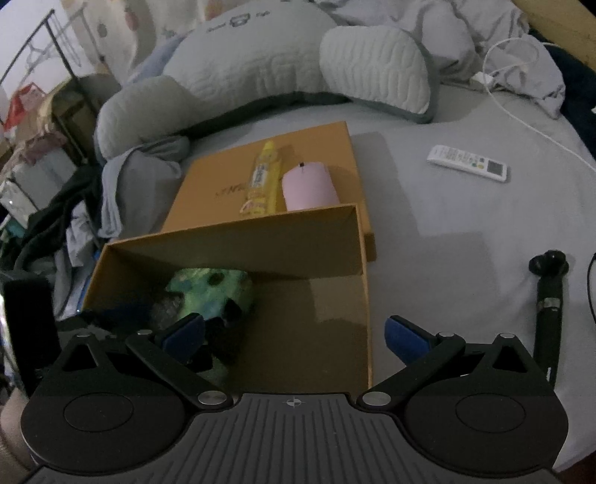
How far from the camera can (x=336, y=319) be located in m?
0.28

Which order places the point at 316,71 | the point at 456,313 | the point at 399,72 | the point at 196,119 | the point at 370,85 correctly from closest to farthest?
the point at 456,313 < the point at 399,72 < the point at 370,85 < the point at 316,71 < the point at 196,119

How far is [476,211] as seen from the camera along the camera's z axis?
0.30 metres

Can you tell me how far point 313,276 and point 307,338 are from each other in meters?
0.07

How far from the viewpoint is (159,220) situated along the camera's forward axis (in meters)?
0.44

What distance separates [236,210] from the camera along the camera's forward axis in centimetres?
35.4

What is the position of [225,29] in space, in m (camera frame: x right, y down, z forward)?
(-0.159, -0.505, 0.477)

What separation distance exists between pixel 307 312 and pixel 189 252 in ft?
0.45

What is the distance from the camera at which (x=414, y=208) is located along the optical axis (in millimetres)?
334

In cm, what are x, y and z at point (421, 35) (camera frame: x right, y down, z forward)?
(31.7, -54.1, 49.2)

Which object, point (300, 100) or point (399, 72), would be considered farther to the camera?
point (300, 100)

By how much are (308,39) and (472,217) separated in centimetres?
45.8

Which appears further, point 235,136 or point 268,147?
point 235,136

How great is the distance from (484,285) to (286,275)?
0.22 m

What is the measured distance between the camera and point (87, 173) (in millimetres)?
517

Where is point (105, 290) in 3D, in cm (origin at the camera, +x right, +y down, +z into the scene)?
(-21.6, 4.5, 26.4)

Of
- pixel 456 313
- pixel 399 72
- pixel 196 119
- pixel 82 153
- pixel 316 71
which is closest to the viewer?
pixel 456 313

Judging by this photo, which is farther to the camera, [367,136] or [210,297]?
[367,136]

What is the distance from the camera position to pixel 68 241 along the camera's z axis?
43.1 cm

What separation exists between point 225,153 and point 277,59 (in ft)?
0.78

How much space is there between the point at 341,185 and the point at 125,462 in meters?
0.33

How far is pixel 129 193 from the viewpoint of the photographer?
0.41 meters

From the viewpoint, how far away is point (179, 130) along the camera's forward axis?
1.898 feet
